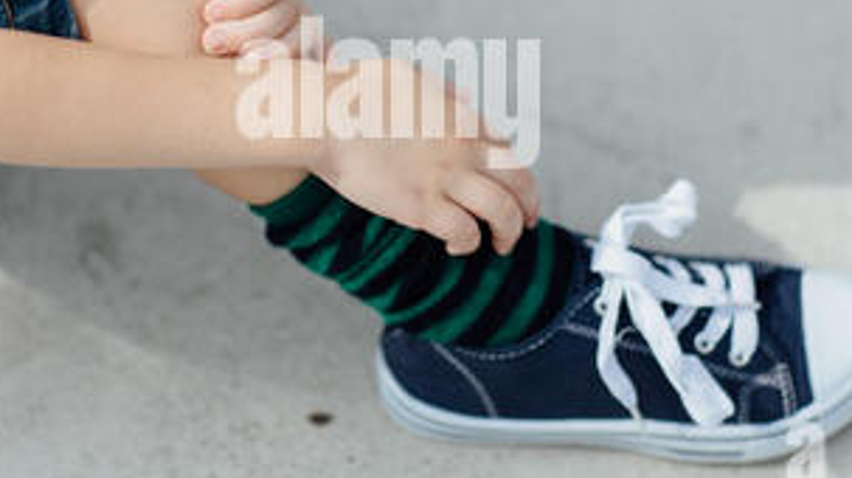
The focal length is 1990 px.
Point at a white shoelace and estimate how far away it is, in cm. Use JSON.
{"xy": [679, 293], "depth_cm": 76.2}
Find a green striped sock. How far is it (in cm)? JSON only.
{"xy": [426, 268], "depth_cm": 72.6}
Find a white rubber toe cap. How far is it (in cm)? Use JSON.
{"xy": [842, 333], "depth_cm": 76.4}
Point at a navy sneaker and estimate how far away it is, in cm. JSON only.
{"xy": [662, 358], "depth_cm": 75.0}
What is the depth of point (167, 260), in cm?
83.5
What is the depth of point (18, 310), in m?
0.822
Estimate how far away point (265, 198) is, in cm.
71.7
